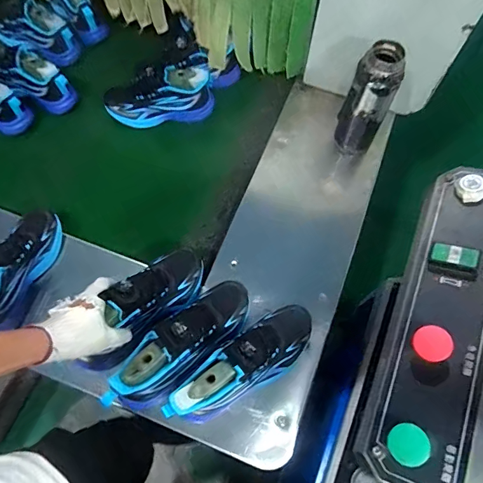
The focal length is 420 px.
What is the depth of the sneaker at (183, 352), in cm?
65.4
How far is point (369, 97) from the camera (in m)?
0.764
